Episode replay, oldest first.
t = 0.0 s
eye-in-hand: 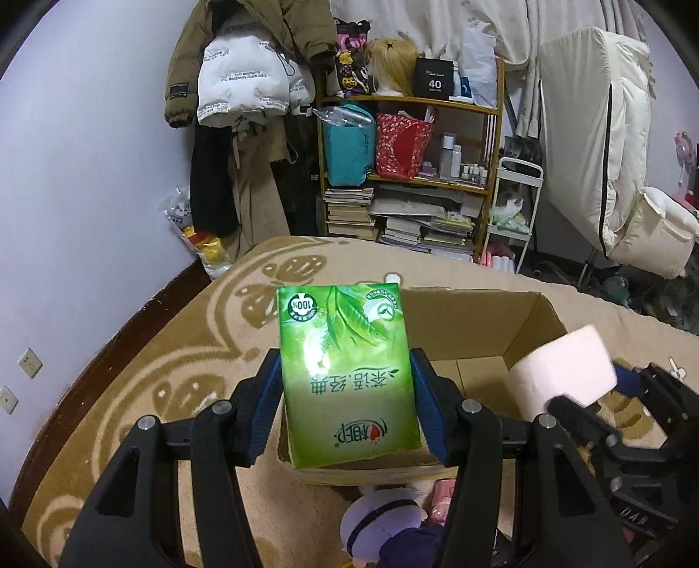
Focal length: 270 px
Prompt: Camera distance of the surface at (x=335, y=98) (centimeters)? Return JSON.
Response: {"result_cm": 83.0}

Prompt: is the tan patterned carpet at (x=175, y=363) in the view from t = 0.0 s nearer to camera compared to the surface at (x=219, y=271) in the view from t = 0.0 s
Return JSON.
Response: {"result": true}

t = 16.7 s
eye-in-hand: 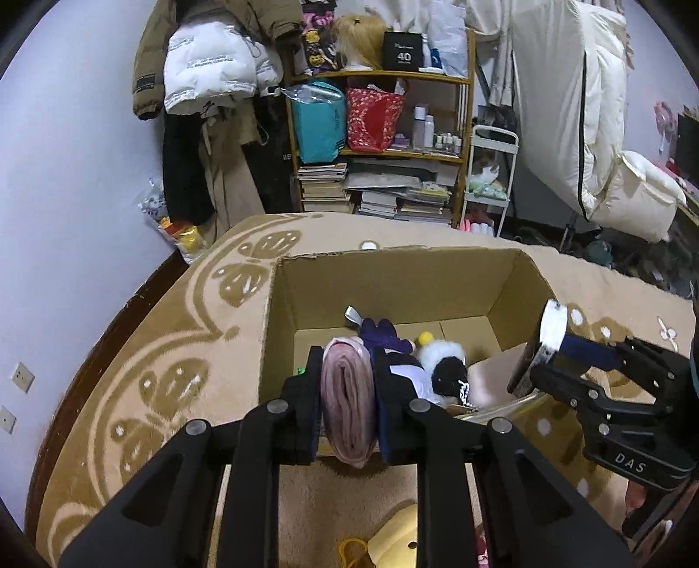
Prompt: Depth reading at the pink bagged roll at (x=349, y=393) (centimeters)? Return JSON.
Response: {"result_cm": 8.3}

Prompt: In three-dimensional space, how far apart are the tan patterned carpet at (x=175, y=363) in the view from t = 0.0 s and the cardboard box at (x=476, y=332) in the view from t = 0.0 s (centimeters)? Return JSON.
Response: {"result_cm": 38.0}

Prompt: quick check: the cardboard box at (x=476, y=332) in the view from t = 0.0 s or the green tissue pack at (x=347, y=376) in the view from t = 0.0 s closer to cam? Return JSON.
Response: {"result": "green tissue pack"}

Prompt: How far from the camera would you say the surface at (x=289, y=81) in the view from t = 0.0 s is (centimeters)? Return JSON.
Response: {"result_cm": 65.2}

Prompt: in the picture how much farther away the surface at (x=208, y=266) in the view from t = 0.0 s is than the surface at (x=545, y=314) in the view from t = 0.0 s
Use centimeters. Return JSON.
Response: {"result_cm": 88.5}

